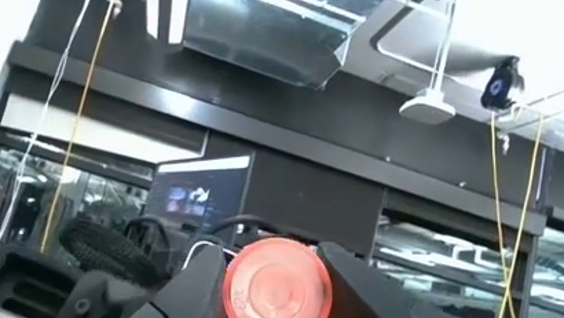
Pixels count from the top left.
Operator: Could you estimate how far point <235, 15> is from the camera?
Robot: 2.79 m
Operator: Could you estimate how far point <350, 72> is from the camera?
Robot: 3.80 m
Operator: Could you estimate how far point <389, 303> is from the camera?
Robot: 0.07 m
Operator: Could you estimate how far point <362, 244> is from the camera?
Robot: 3.56 m
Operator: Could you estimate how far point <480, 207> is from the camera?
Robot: 3.79 m
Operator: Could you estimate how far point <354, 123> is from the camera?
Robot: 3.69 m
